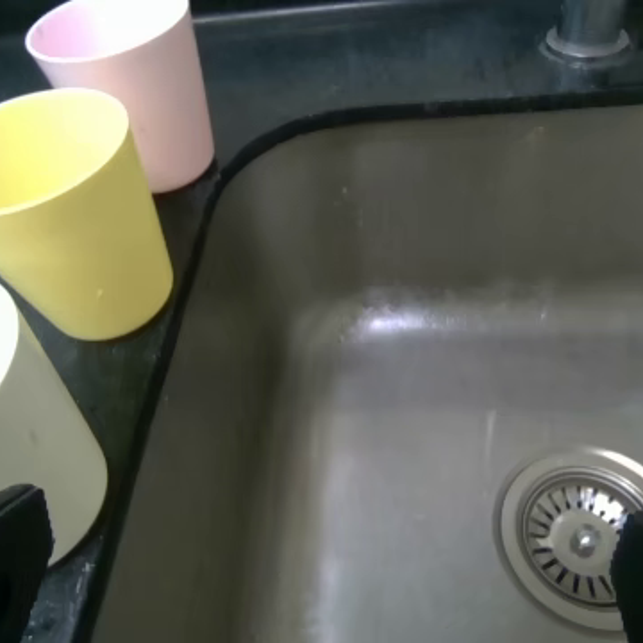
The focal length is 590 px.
Which half of a mirrored copy of this photo contains the yellow cup located at x=31, y=181, left or right?
Answer:
right
From the wrist camera's view, on which side of the gripper, right or left, could another object sit while sharing the yellow cup located at x=31, y=181's side?
Answer:
left
